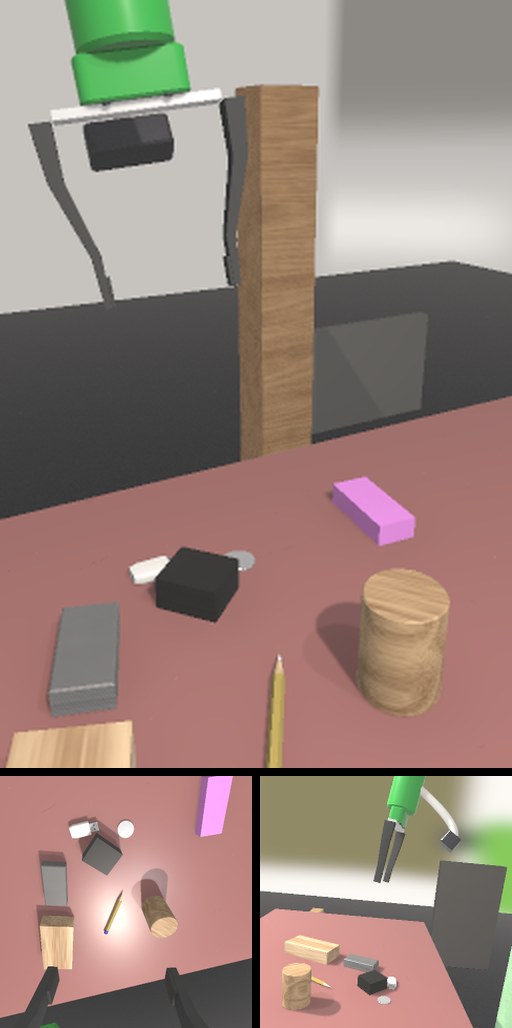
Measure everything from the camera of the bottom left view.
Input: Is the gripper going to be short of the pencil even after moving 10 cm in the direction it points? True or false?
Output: True.
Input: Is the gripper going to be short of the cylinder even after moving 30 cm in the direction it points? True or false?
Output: False.
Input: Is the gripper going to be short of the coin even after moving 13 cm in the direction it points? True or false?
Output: True.
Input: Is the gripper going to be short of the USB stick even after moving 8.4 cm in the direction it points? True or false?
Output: True.
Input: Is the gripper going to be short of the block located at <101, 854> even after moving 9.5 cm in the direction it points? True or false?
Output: True.
